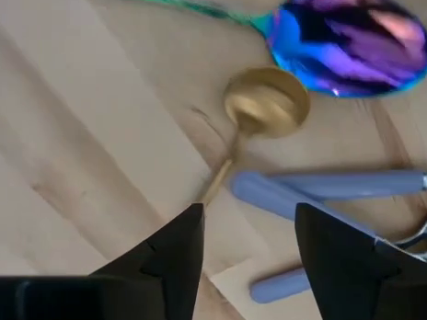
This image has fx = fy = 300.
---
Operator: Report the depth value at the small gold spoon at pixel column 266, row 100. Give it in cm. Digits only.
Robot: 13.3
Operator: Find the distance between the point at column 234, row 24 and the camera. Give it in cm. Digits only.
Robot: 13.1
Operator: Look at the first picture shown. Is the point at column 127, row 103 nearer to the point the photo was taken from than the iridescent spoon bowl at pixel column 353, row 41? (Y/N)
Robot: N
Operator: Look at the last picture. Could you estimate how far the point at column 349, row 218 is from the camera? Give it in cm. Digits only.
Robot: 17.0
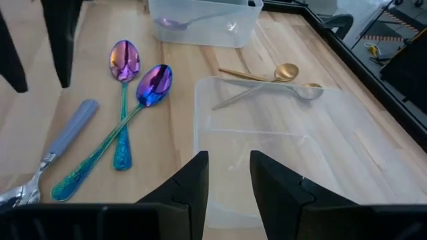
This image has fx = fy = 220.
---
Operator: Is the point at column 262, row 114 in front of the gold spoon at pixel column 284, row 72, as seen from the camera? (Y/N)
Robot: Y
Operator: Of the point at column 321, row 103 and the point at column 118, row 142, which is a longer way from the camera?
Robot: point at column 321, row 103
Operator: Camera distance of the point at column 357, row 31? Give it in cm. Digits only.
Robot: 190.4
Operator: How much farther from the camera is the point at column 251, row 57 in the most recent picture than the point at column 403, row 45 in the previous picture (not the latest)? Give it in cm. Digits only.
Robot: 30.2
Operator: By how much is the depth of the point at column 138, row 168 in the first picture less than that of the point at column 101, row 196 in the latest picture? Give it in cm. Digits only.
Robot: 4.7
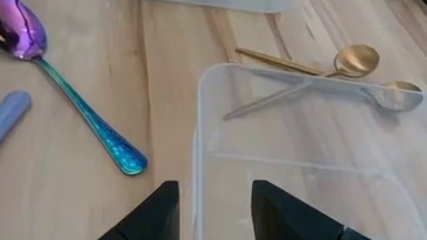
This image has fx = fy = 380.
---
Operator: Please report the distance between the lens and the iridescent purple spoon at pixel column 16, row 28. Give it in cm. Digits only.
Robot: 29.4
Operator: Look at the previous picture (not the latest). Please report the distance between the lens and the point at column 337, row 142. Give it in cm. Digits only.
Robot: 31.5
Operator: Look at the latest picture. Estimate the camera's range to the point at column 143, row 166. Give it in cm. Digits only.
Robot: 26.0
